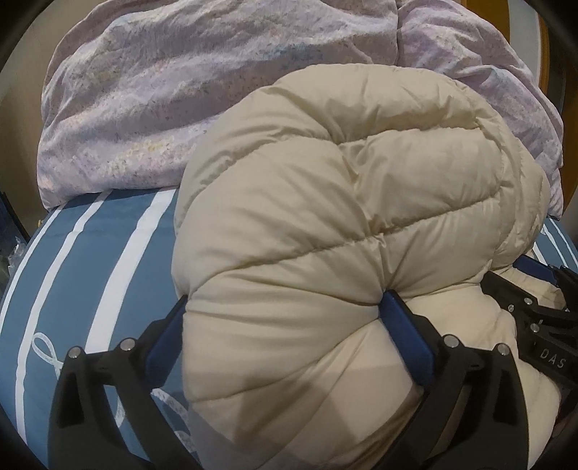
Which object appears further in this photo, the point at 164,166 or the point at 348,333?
the point at 164,166

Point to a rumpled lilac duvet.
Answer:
(163, 101)

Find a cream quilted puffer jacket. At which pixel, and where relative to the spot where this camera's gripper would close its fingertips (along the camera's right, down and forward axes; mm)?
(340, 203), offset (20, -48, -46)

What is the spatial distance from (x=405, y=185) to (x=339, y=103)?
50mm

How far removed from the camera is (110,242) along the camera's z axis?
0.605 ft

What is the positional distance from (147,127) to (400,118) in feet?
0.875

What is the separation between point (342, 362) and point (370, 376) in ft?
0.044

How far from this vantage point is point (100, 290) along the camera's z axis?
0.145m

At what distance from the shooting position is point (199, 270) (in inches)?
3.23

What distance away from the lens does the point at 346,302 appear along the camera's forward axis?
0.282 feet

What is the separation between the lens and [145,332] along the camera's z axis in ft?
0.231

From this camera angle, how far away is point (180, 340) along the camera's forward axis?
0.279 ft

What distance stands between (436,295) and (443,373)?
0.194 feet

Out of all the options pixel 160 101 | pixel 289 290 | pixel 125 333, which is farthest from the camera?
pixel 160 101

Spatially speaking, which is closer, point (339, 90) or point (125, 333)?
point (339, 90)

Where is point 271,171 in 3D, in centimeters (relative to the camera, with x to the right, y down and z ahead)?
(-0.6, -2.5, 8.4)

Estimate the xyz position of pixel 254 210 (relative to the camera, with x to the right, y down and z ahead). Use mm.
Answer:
(-12, -9, 80)

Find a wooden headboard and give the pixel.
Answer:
(542, 36)

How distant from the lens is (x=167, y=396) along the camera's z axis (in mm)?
97

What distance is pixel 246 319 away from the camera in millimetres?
72
